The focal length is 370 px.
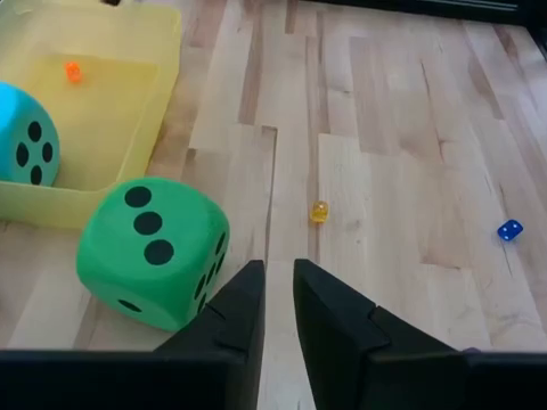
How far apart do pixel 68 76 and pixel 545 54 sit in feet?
2.038

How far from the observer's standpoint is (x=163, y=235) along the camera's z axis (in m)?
0.213

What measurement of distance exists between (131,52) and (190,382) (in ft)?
1.500

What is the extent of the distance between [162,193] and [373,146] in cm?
24.4

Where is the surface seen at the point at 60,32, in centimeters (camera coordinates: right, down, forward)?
(-24.2, -19.7, 40.2)

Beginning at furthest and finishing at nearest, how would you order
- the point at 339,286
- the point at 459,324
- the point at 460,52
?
1. the point at 460,52
2. the point at 459,324
3. the point at 339,286

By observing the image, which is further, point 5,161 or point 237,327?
point 5,161

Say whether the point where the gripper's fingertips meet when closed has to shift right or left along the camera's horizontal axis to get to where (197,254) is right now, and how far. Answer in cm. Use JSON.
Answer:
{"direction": "left", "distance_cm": 4.6}

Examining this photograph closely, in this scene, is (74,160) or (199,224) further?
(74,160)

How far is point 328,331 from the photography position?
7.6 centimetres

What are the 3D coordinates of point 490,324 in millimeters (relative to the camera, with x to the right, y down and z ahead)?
(166, 92, 294)

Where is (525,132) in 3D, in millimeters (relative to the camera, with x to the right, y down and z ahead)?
(283, -81, 434)

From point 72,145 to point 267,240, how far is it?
21.0 cm

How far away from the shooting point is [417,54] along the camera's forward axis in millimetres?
503

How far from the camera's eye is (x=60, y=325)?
9.77 inches

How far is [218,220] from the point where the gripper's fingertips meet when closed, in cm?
12.8

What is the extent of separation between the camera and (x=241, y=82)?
42.7cm

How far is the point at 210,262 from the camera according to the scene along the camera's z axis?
22.9cm

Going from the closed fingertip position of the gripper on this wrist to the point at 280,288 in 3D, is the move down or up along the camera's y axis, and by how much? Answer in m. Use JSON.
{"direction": "down", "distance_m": 0.045}

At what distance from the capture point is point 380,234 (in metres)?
0.328

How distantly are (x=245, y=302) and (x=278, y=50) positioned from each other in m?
0.451

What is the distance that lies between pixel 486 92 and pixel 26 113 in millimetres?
496

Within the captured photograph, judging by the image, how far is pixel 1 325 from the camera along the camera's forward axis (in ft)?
0.795

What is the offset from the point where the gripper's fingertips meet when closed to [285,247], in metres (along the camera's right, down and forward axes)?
(0.007, 0.015, 0.198)

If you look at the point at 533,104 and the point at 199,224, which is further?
the point at 533,104

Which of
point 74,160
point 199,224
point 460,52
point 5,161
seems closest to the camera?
point 199,224

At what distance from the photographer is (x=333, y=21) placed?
52.9 centimetres
